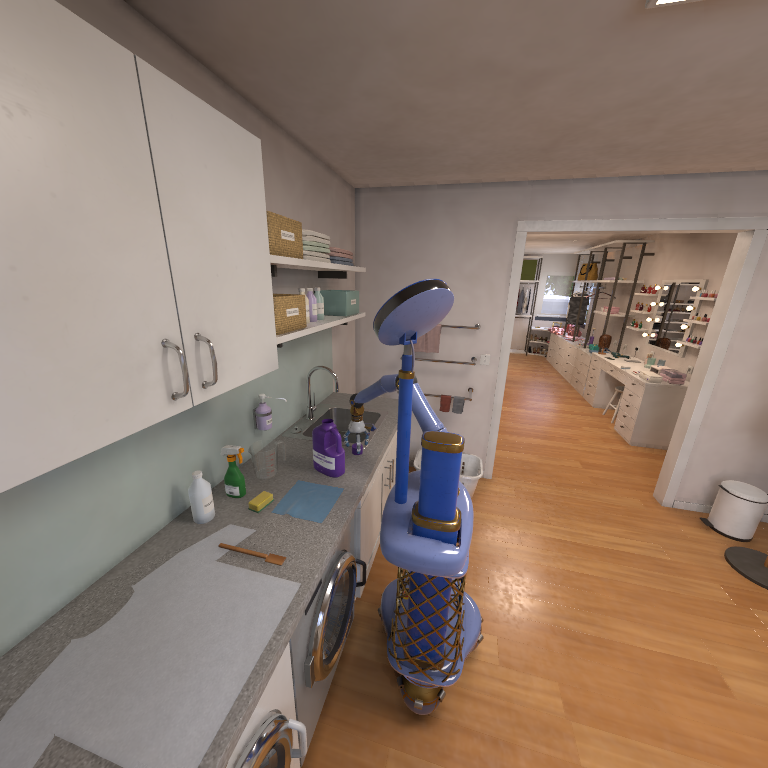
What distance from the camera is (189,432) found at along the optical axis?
48.55 inches

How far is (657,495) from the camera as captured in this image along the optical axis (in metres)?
2.817

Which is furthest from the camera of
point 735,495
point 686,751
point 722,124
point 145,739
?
point 735,495

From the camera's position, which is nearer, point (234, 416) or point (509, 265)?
point (234, 416)

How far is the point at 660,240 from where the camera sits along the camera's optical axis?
14.630ft

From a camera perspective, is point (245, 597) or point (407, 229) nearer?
point (245, 597)

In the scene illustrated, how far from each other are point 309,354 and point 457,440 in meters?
1.348

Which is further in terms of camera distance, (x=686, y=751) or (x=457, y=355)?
(x=457, y=355)

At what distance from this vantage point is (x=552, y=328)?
24.895 ft

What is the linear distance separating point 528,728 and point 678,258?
5049 mm

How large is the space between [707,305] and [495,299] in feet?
8.839

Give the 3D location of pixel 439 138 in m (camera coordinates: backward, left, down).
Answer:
(-1.685, -0.289, -1.276)

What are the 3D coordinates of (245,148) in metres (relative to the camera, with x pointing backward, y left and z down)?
(-0.921, 0.394, -0.670)

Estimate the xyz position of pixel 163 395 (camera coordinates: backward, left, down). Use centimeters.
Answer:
(-74.3, 50.6, 2.6)

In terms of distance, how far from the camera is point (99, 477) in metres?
0.933

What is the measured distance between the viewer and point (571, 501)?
2783 millimetres

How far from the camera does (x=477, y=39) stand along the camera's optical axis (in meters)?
0.992

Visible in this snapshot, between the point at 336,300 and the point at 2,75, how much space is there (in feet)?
5.167

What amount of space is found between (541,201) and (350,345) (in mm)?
1828

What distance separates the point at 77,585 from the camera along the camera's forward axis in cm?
90.5

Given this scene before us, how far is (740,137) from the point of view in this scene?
159.2cm

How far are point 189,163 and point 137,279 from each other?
0.316 meters

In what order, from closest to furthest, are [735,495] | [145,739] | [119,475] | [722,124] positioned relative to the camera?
[145,739] → [119,475] → [722,124] → [735,495]
